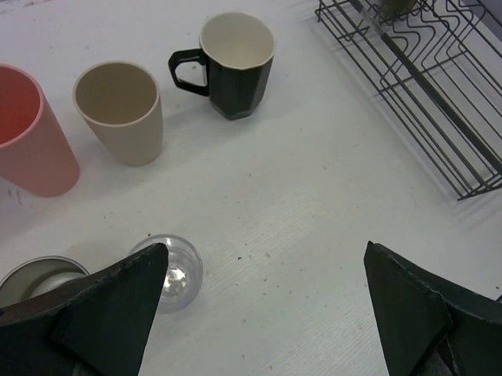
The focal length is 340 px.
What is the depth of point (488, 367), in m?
0.069
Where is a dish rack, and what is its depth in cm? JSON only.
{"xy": [476, 111], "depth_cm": 54.3}
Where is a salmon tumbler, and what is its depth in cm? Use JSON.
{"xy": [37, 161], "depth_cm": 30.6}
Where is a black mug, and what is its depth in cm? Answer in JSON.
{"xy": [236, 42], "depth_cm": 37.7}
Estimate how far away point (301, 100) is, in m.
0.489
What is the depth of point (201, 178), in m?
0.419
